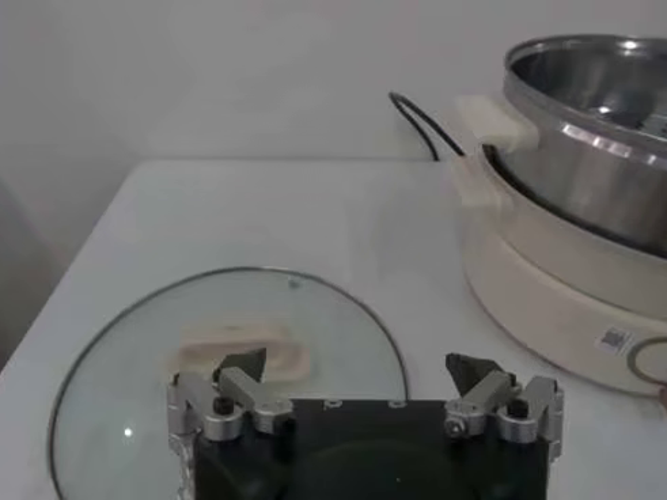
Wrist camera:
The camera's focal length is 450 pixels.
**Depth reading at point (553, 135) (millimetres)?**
318

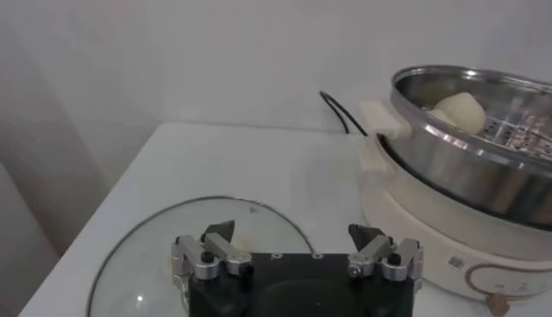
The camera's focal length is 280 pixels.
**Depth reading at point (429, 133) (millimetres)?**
312

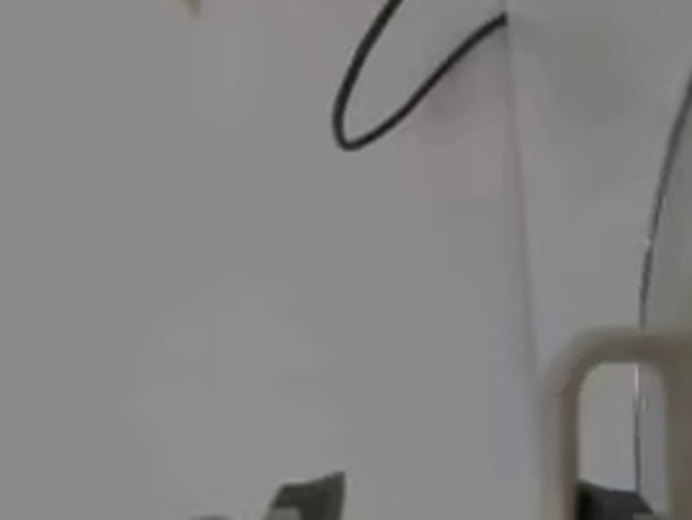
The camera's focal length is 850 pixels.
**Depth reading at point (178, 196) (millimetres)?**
609

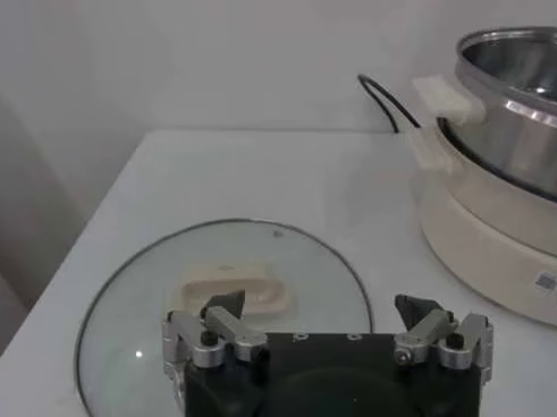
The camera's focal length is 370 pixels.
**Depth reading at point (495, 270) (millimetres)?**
363

